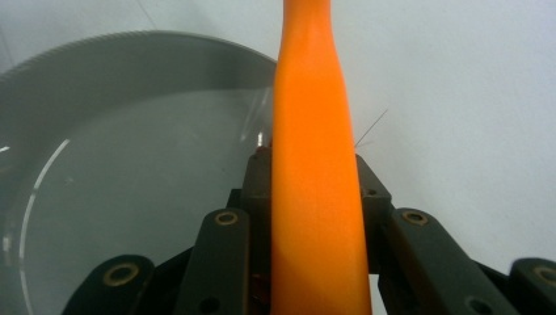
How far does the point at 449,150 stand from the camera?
15.2cm

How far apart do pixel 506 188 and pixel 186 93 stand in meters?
0.180

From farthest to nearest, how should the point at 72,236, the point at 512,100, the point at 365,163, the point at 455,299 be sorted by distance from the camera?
the point at 512,100 > the point at 72,236 > the point at 365,163 > the point at 455,299

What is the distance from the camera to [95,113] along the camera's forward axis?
0.548ft

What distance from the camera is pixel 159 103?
16.9 centimetres

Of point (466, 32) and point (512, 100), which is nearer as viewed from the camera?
point (512, 100)

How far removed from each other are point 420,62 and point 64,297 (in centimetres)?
22.6

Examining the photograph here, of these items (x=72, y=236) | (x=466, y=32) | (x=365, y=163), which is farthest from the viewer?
(x=466, y=32)

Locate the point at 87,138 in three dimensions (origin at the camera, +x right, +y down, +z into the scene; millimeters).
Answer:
(-108, -11, 160)

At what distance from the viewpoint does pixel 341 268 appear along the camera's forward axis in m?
0.066

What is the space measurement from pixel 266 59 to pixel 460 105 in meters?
0.115

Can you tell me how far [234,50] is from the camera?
0.525 ft

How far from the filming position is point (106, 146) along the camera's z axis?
0.518 ft

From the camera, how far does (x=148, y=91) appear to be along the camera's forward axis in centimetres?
17.2

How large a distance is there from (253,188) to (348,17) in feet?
0.524

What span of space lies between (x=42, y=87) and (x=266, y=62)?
0.377 ft

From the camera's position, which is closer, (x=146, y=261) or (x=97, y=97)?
(x=146, y=261)

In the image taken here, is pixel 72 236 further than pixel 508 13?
No

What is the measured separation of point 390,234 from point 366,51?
0.464 feet

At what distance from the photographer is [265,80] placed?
0.563 ft

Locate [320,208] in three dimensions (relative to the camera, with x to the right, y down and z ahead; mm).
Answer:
(11, 13, 72)

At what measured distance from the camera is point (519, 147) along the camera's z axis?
15.2cm

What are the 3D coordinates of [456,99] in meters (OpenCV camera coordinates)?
(0.104, -0.034, 0.165)
